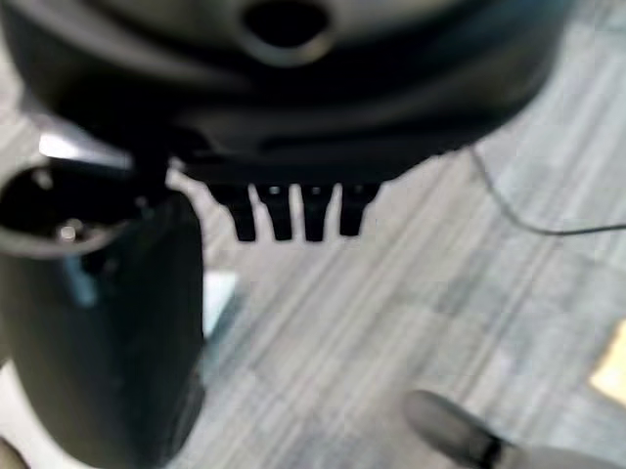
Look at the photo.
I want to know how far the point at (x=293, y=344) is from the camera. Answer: 506 millimeters
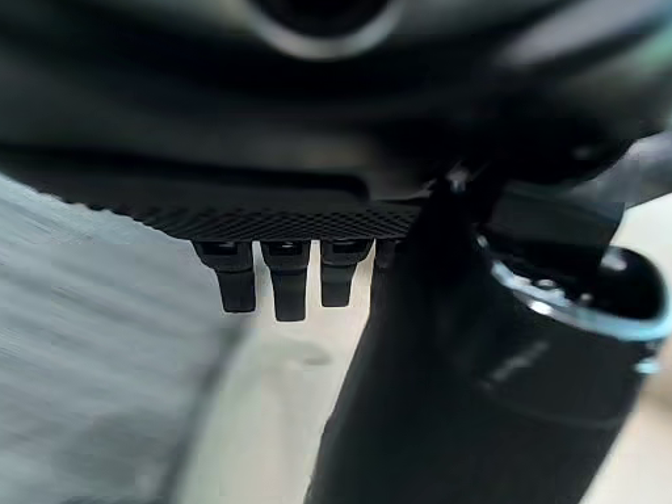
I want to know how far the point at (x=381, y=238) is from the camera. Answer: 90 millimeters
